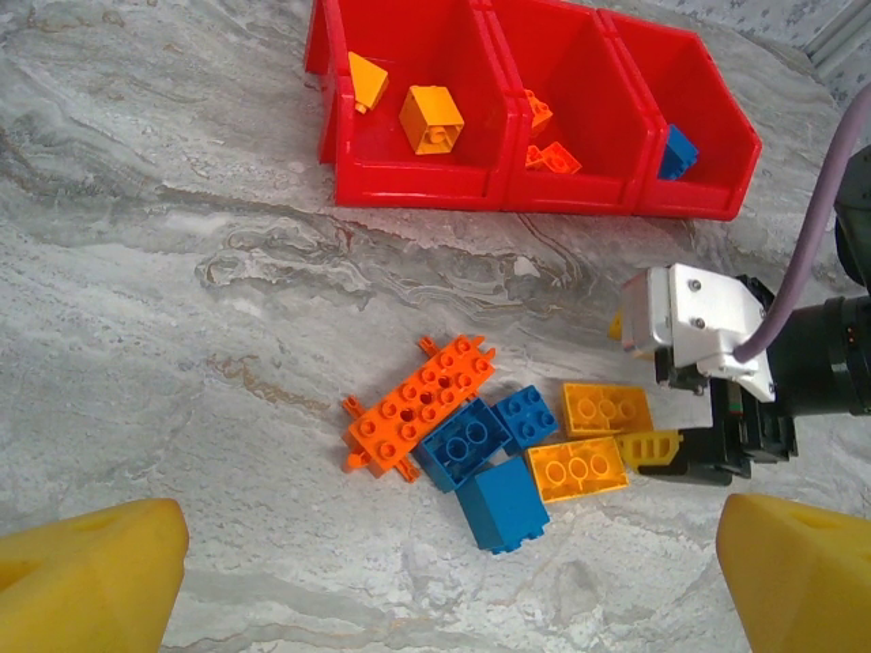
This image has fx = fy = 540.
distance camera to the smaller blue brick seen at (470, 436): 0.313 metres.
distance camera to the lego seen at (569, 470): 0.313 metres.
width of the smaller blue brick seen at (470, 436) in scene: 0.032 metres.
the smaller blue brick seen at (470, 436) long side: 0.052 metres.
